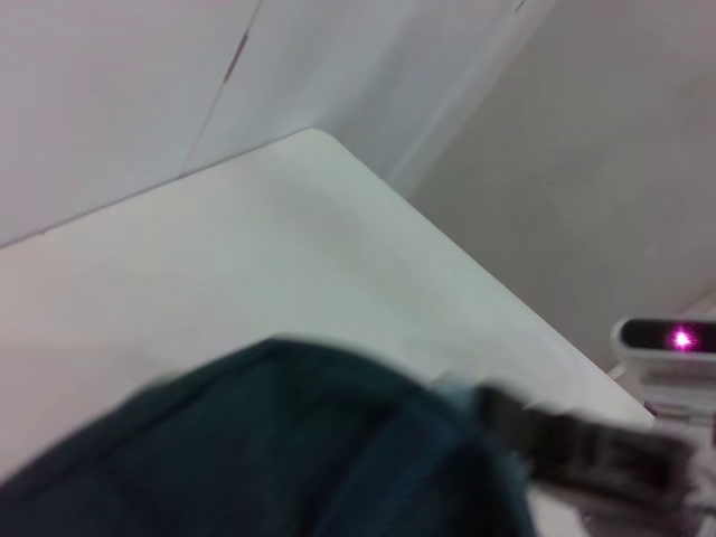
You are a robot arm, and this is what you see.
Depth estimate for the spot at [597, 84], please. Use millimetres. Approximately 1576 millimetres.
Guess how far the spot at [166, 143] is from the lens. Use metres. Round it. Approximately 0.54 metres.
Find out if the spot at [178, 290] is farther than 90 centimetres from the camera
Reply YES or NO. NO.
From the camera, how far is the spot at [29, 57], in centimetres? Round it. Approximately 35 centimetres.
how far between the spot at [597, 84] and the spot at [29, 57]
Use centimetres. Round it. Approximately 146 centimetres.
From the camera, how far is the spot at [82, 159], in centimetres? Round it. Approximately 46 centimetres.
